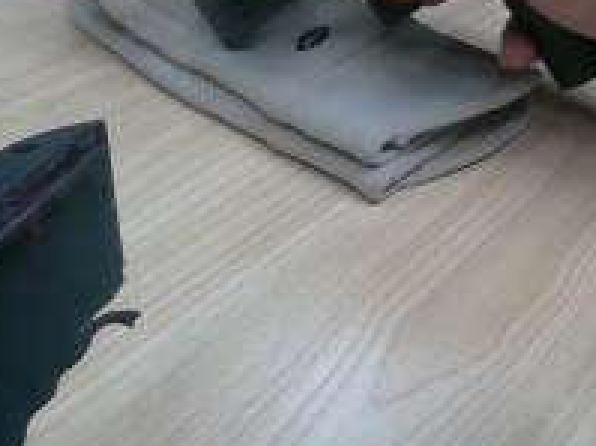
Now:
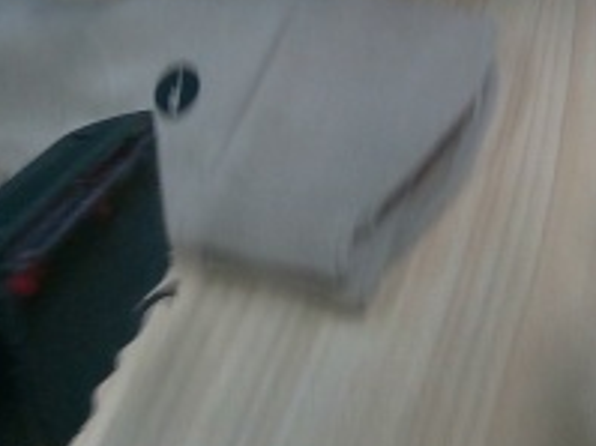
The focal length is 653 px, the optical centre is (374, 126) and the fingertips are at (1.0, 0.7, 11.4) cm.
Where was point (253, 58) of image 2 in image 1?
[364, 40]
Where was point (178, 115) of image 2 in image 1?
[307, 48]
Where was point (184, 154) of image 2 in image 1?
[299, 66]
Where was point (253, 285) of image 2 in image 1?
[304, 167]
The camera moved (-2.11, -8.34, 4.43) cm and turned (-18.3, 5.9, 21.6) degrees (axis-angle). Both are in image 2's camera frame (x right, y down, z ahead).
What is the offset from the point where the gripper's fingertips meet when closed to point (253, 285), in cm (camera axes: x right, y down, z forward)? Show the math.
Match in image 1: (304, 167)
Lens distortion: small
With the camera's turn undone = (304, 167) rotated by (18.3, -5.9, -21.6) degrees = (214, -4)
Disparity in y = -4 - 285 = -289 px
Pixels from centre = -4 - 126 = -130 px
Depth = (focal length * move down - pixels from centre * move ahead) / disparity = (653 * (-8.34) - (-130) * 4.43) / (-289) = (-5446.02 - (-575.9)) / (-289) = -4870.12 / (-289) = 16.9 cm
Right of the camera = (x - centre x) * depth / focal length = (253 - 374) * 16.9 / 653 = -3.1 cm
Down from the camera = (y - centre y) * depth / focal length = (285 - 126) * 16.9 / 653 = 4.1 cm
Offset = (right, down, depth) - fingertips = (-3.1, 4.1, 16.9) - (1.0, 0.7, 11.4) = (-4.1, 3.4, 5.5) cm
Would the fingertips close on that exact spot? no
